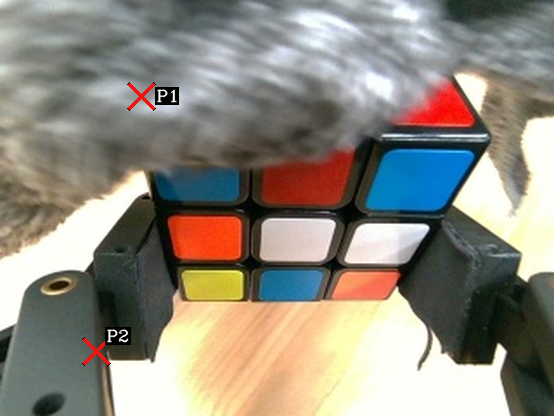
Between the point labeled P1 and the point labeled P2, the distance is 0.038 m.
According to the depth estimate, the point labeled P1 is 0.048 m from the camera.
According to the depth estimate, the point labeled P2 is 0.054 m from the camera.
